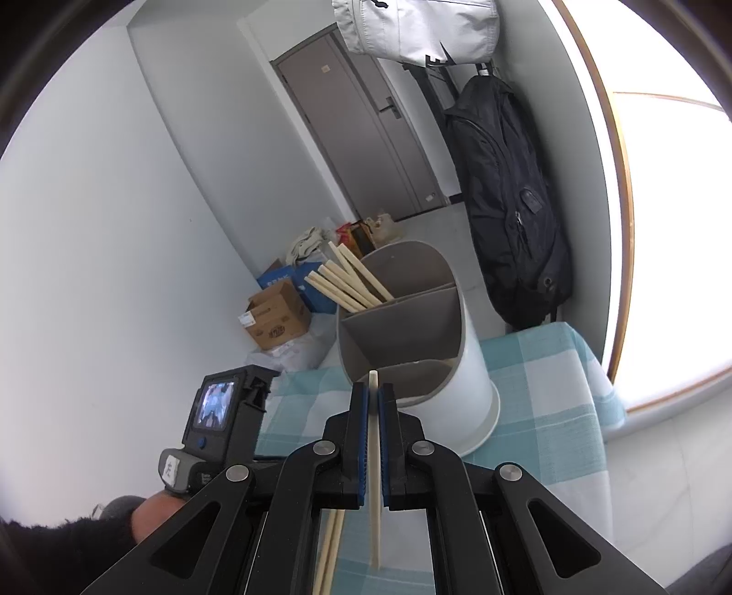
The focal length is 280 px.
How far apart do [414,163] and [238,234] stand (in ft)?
5.23

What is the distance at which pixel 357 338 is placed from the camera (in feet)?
0.82

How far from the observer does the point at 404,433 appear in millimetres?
88

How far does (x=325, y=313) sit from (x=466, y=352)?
132.2 cm

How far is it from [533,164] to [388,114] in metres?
2.16

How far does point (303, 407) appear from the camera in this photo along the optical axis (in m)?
0.39

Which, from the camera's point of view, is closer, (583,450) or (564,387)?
(583,450)

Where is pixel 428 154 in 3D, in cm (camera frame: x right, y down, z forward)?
(45.6, -137.4, 205.1)

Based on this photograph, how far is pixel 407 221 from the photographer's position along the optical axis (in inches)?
92.12

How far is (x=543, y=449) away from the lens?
0.648ft

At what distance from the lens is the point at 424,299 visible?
0.21 metres

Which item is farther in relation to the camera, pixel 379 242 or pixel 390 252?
pixel 379 242

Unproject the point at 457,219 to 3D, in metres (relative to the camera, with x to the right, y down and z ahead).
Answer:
(0.611, -0.726, 1.911)

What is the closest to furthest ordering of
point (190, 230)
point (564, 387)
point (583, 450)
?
point (583, 450) → point (564, 387) → point (190, 230)

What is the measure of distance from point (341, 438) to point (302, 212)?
6.851ft

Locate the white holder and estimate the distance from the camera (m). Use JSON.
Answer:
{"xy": [462, 380], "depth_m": 0.186}

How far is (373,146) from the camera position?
2115mm

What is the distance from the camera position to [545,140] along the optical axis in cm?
29.7
